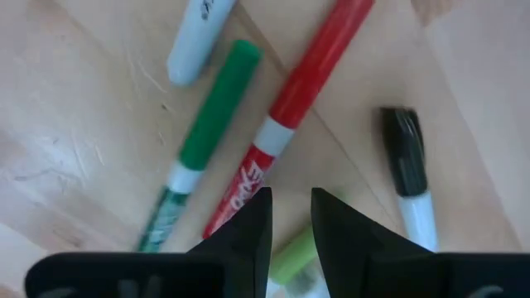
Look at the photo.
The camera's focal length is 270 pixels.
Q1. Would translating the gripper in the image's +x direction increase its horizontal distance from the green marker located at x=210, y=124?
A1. Yes.

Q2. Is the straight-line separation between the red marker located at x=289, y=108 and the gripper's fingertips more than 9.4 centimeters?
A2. No.

